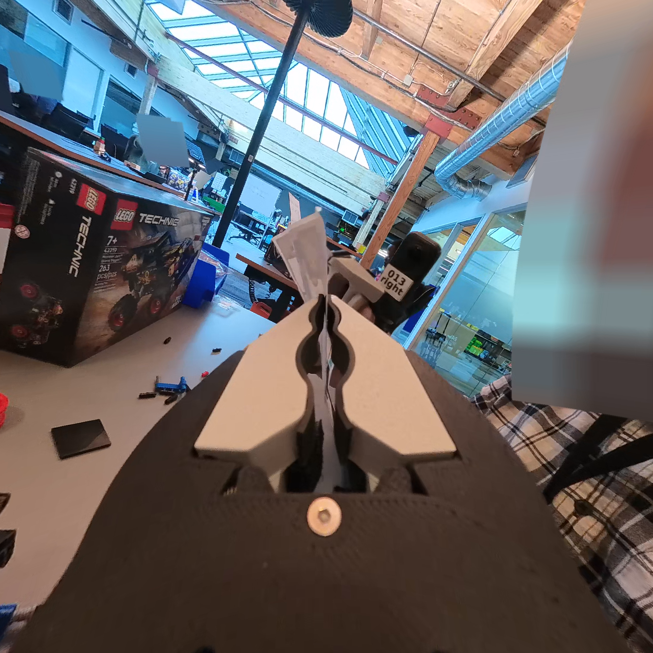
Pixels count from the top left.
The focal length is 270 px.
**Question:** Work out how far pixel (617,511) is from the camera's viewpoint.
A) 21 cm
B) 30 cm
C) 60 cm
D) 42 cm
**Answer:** A

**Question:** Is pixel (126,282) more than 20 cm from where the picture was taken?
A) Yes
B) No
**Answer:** A

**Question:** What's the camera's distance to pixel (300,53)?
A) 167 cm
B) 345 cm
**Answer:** B

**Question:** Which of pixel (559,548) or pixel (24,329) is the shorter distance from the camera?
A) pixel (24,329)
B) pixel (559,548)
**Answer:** B

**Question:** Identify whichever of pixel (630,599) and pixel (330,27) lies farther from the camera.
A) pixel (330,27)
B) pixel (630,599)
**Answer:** A

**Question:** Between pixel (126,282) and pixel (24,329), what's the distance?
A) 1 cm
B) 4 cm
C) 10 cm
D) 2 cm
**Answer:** C

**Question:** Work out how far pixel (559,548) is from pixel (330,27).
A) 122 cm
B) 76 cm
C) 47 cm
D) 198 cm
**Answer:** D

